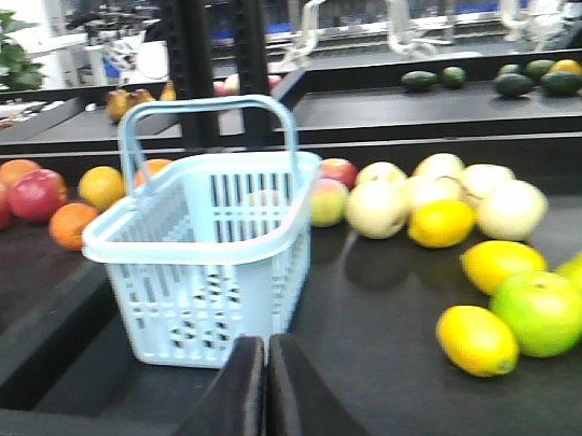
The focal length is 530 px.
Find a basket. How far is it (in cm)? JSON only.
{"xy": [203, 250], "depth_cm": 44.4}
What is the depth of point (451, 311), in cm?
51.8
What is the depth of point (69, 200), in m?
1.09
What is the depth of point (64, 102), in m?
1.87
